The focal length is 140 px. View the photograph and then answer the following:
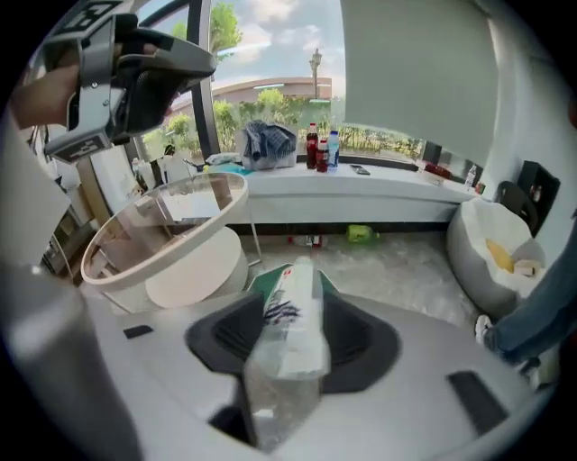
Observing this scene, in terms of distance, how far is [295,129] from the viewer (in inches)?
25.60

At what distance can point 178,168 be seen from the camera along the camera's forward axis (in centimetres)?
62.2

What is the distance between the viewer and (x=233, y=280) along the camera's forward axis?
0.447 meters

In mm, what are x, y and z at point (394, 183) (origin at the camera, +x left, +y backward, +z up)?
(-550, -610, 235)

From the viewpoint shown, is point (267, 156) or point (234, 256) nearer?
point (234, 256)

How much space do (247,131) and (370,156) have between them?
0.824 metres

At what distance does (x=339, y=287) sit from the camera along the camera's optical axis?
0.568m

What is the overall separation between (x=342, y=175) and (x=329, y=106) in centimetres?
45.2

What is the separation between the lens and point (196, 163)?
0.866 metres

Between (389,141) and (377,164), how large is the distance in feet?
0.734

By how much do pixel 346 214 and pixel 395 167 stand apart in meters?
0.585

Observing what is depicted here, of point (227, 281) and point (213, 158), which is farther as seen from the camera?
point (213, 158)

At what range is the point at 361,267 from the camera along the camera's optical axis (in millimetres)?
642

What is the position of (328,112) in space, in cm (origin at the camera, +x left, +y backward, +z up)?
(-21.8, -65.4, 68.0)

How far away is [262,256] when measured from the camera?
0.731 m

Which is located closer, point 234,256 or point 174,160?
point 234,256

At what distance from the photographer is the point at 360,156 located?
81.3cm

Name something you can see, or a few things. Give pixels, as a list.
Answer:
- green bin (257, 280)
- white beanbag (491, 242)
- bottle (291, 332)
